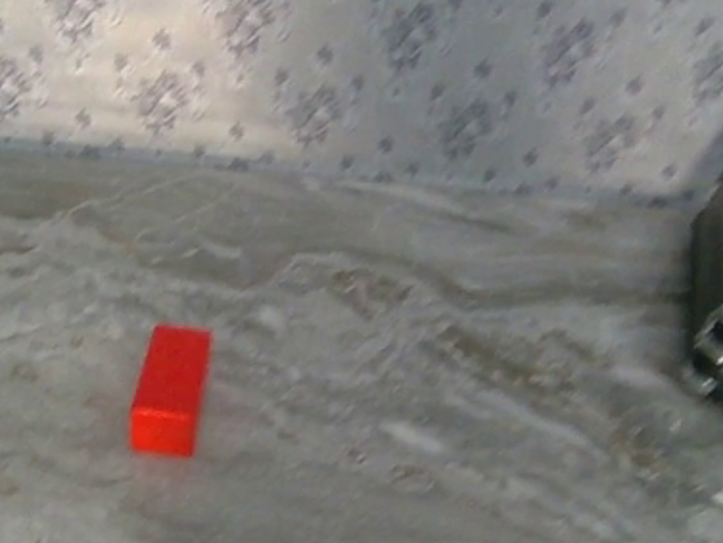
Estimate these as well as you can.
Let me know the length of the red block. Report lengths in mm. A rough figure will do. Tell me briefly. -> Somewhere around 65 mm.
Planning a pinch grasp: is the red block narrower than the 68 mm finger gap? Reply YES or NO. -> YES.
Find the distance between the red block and the camera. Report lengths in mm. A rough figure will do. Tell me briefly. -> 349 mm from the camera.
